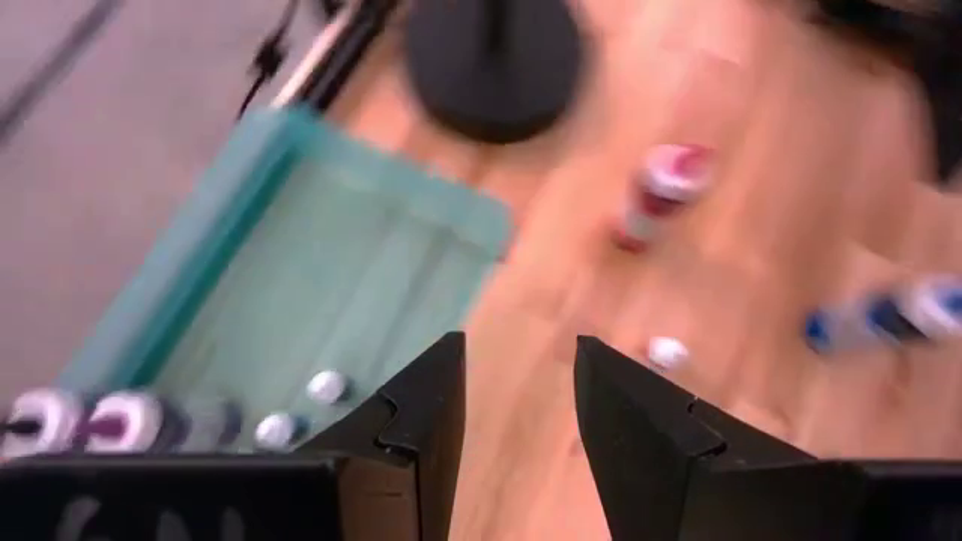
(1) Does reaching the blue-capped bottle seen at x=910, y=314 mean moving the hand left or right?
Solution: Looks like right.
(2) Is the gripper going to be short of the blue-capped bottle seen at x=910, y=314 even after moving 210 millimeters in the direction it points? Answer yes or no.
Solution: no
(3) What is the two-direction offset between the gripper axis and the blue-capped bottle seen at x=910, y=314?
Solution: You'd move 218 millimeters to the right and 53 millimeters down.
